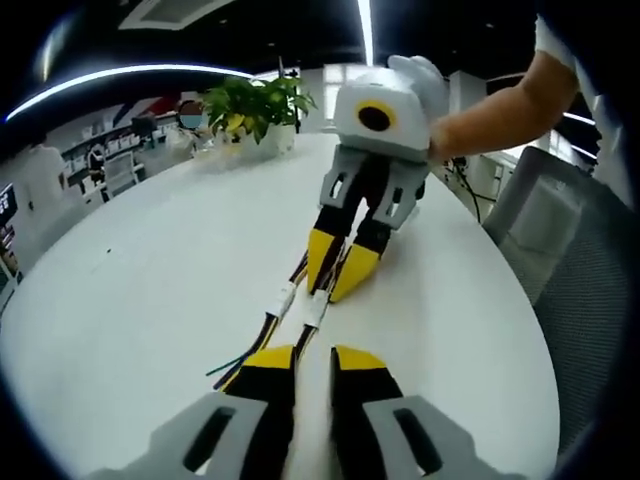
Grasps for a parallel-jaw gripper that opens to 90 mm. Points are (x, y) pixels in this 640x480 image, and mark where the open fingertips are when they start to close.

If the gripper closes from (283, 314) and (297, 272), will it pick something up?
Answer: No

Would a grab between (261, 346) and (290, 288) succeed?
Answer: No

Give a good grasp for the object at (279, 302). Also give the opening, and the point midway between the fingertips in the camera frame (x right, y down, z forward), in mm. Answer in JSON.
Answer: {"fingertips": [[259, 307], [297, 319]], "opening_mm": 32, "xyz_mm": [-29, 48, 150]}

